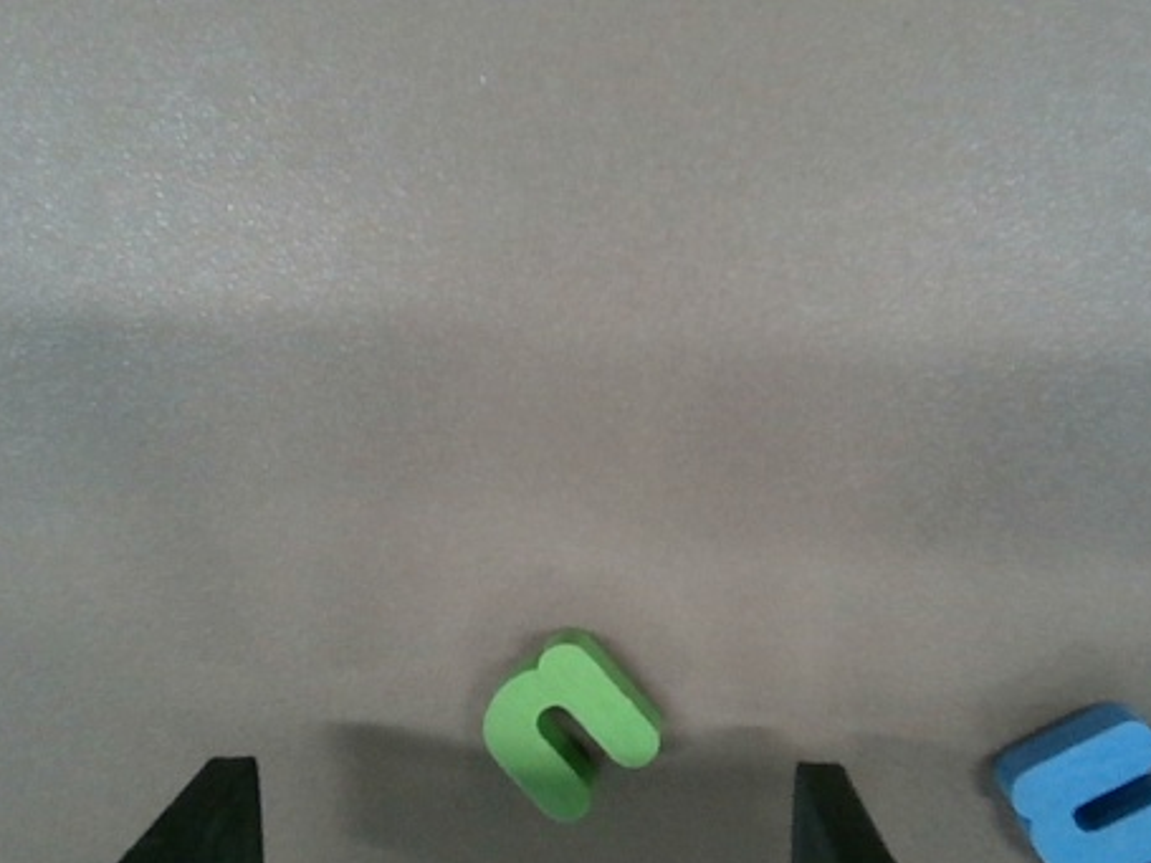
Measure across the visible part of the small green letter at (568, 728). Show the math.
True size ≈ 2.5 cm
Endpoints: (512, 779), (627, 676)
Size in pixels = √((627 − 512)² + (779 − 676)²) = 154 px
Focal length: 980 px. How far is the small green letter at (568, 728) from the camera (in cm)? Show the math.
Depth = focal length × true size / size in pixels = 980 × 2.5 / 154 = 15.9 cm
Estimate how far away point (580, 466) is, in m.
0.156
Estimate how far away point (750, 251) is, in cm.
15.0
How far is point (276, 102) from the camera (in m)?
0.151
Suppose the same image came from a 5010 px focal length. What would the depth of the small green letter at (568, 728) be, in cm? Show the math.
Depth = focal length × true size / size in pixels = 5010 × 2.5 / 154 = 81.3 cm
